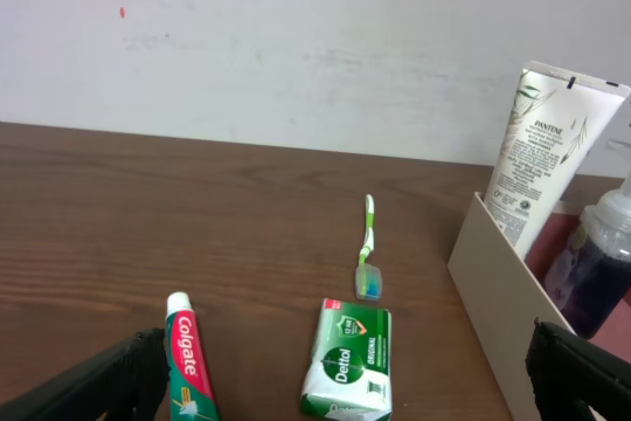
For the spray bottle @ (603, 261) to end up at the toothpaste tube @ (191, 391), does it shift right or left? left
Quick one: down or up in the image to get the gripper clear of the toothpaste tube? up
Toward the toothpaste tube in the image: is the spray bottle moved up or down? down
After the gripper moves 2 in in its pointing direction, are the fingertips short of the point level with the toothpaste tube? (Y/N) Y.
